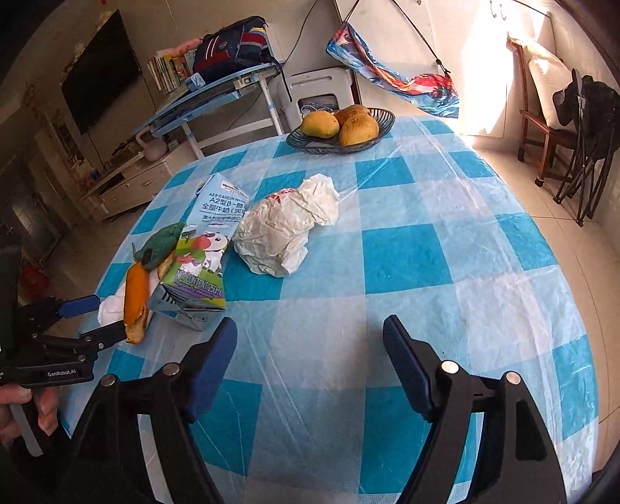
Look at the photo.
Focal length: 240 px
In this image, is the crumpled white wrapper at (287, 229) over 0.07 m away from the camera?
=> yes
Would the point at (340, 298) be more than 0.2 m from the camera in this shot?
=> no
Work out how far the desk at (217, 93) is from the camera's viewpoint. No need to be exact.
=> around 0.84 m
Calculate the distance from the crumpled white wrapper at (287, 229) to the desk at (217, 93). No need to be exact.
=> around 1.09 m
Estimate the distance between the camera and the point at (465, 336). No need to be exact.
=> around 0.10 m
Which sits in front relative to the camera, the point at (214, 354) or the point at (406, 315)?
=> the point at (214, 354)
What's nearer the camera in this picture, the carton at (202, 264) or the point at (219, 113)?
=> the carton at (202, 264)
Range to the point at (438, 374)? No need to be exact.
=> around 0.07 m
